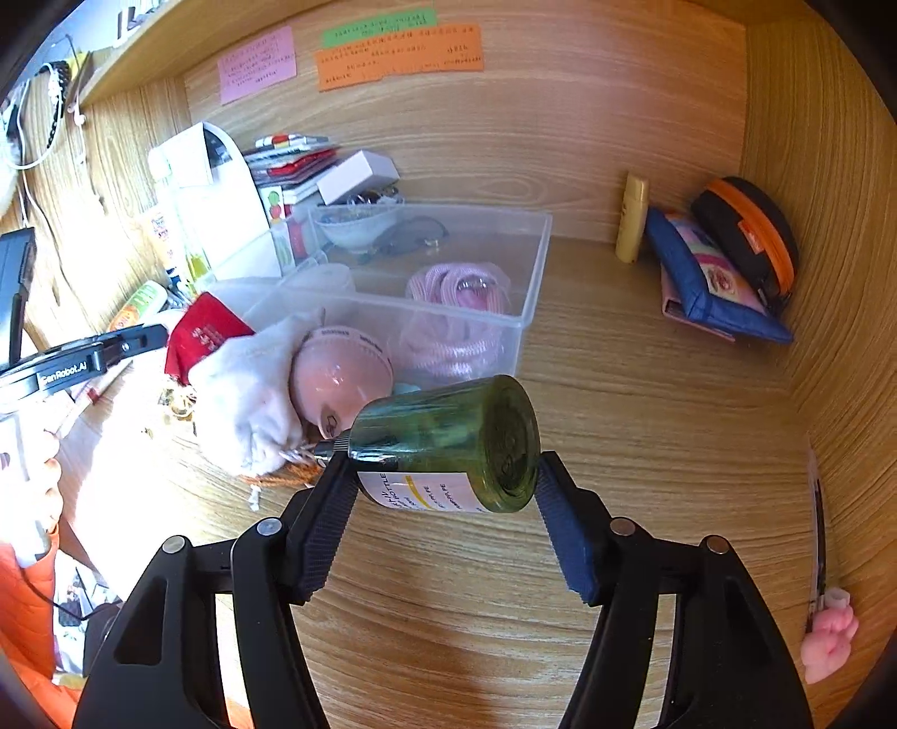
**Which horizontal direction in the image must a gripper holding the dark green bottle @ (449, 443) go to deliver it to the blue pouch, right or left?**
Right

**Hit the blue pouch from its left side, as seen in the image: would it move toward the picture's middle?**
No

